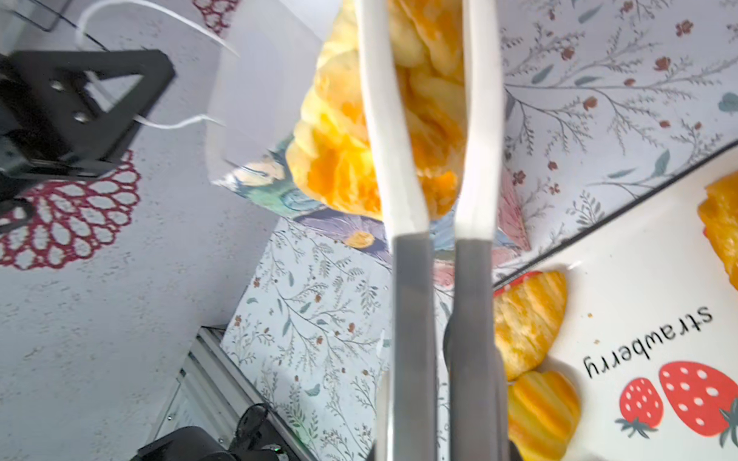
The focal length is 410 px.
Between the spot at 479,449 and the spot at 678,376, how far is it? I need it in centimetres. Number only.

32.0

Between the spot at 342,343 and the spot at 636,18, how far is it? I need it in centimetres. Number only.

49.4

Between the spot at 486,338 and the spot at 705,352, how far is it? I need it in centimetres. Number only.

32.0

